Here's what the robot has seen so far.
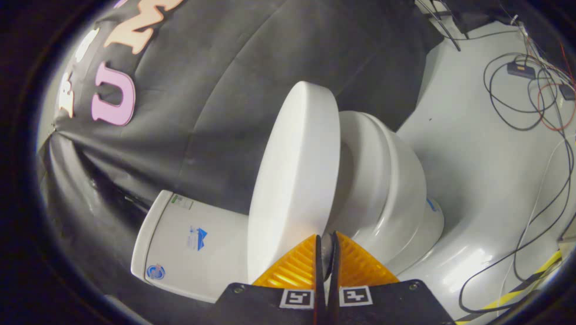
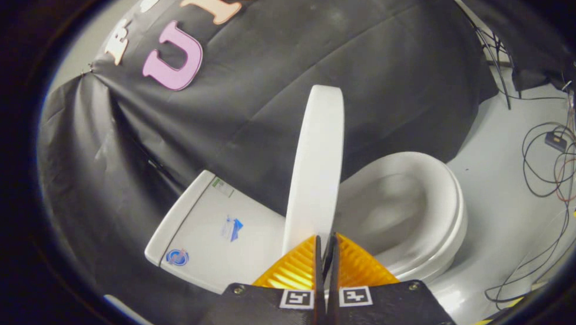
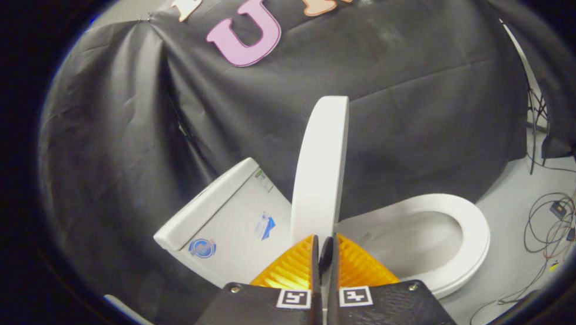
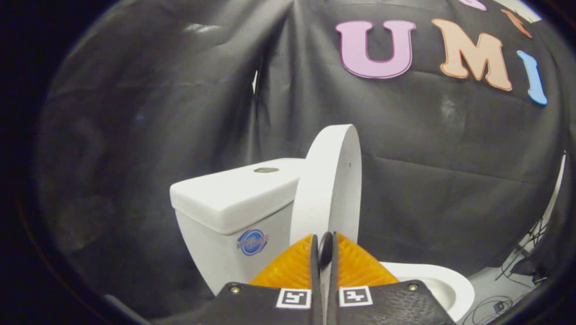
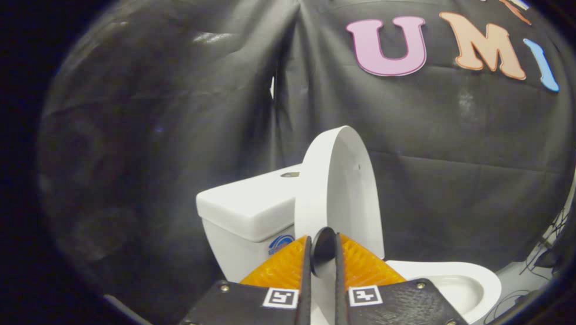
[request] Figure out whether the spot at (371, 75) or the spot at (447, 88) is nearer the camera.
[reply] the spot at (447, 88)
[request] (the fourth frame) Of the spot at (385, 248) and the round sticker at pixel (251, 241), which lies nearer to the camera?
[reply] the round sticker at pixel (251, 241)
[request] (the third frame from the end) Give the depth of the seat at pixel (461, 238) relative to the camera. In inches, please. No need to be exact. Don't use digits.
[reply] ten inches
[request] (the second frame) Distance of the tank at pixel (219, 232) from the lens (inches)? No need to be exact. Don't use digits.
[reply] sixteen inches
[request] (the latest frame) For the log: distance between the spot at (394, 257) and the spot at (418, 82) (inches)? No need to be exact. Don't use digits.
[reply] thirty-two inches
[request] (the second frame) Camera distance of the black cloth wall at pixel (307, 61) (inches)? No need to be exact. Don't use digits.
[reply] twenty-two inches
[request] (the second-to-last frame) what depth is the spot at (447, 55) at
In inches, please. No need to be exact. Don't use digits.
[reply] seventeen inches
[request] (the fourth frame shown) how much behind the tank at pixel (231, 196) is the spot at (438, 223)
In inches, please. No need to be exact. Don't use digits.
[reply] thirteen inches
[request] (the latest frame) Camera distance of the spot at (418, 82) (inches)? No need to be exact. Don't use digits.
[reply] twenty-one inches
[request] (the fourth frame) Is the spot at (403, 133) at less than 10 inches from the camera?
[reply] no
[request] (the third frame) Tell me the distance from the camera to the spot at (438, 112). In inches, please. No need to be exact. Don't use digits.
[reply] twenty inches
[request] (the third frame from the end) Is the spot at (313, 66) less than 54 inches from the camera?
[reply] yes
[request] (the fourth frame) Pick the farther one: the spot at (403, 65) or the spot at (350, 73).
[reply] the spot at (350, 73)
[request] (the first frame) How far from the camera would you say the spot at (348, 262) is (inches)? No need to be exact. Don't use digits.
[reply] four inches
